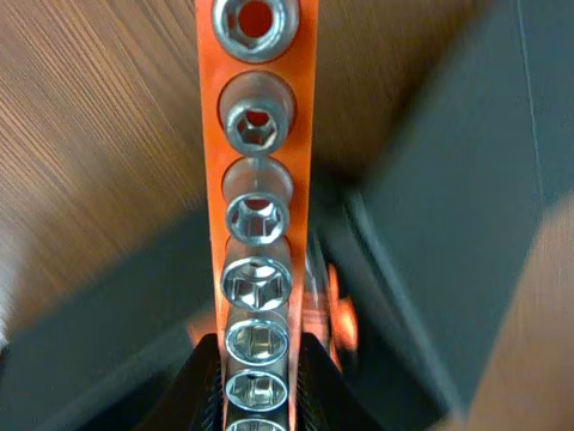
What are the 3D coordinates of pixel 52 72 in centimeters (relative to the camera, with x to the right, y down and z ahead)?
(-10.1, -6.1, 15.9)

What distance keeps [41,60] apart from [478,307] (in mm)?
275

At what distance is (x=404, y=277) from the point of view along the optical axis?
7.04 inches

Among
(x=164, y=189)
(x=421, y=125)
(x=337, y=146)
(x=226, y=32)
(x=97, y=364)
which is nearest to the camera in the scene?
(x=226, y=32)

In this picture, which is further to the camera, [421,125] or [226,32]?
[421,125]

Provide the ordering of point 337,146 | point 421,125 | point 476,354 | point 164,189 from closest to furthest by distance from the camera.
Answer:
point 421,125 → point 164,189 → point 337,146 → point 476,354

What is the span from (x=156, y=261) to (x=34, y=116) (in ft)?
0.278

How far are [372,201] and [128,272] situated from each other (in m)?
0.125

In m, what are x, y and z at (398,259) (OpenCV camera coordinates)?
(0.049, 0.019, 0.173)

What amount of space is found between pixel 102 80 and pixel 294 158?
5.31 inches

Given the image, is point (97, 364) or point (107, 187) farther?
point (107, 187)

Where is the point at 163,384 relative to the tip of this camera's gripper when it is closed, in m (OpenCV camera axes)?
(-0.075, 0.078, 0.157)

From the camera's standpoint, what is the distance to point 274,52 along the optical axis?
65 millimetres

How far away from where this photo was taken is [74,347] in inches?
6.50

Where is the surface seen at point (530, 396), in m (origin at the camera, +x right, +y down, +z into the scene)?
(0.300, 0.224, 0.495)

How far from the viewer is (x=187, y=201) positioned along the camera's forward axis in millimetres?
208

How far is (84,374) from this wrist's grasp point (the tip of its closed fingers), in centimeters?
9.6

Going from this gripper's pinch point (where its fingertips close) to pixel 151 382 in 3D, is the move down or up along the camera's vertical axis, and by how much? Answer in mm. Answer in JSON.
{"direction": "down", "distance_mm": 75}

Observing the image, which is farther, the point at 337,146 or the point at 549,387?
the point at 549,387

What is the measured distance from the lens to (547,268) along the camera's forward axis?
38.0 cm

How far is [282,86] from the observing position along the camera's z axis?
0.222 ft

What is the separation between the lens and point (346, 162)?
0.778 ft

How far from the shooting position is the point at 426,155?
18.0cm

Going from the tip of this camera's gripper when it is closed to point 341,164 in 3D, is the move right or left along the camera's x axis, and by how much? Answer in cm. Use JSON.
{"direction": "right", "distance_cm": 3.9}

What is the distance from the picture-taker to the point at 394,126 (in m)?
0.240

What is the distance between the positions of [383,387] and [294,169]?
10.03 inches

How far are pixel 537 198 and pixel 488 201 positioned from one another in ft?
0.362
